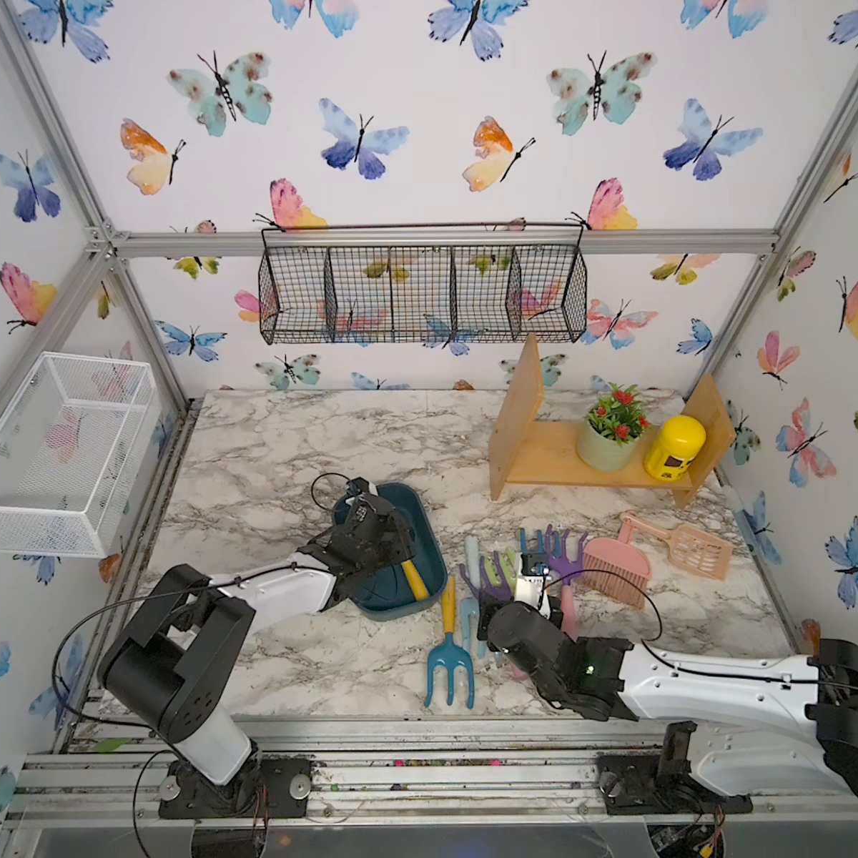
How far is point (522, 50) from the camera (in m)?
0.764
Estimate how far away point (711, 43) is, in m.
0.751
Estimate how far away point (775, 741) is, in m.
0.545
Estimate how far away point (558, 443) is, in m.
1.051
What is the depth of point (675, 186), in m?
0.902
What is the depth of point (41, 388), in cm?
75.4
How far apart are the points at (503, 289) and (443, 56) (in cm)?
37.3
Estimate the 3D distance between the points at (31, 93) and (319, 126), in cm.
40.2
